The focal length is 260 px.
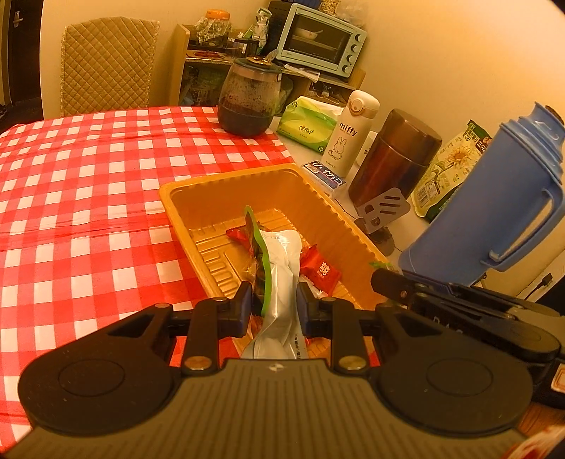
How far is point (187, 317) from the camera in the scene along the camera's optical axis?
0.092 m

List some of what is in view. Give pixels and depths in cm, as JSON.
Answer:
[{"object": "silver pouch", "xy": [281, 279], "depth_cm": 14.3}]

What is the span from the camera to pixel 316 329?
0.097 m

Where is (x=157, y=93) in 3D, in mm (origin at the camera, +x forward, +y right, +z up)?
(1133, -601, 664)

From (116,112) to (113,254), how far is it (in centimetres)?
40.7

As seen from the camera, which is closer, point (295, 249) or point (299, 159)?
point (295, 249)

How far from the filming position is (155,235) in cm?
31.2

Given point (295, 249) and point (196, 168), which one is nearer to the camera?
point (295, 249)

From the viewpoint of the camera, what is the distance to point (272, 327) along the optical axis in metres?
0.129

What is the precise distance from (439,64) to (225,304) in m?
1.179

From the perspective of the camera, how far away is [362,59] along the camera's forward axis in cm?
113.6

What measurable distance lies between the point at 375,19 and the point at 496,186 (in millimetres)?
1247

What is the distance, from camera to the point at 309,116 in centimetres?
57.8

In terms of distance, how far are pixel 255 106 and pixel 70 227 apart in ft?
1.319

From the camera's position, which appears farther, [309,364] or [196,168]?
[196,168]

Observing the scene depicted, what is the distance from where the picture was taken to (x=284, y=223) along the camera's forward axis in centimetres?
39.6

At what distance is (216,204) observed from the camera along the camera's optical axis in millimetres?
338

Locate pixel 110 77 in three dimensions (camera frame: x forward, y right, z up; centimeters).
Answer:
(82.0, -68.7, 60.7)
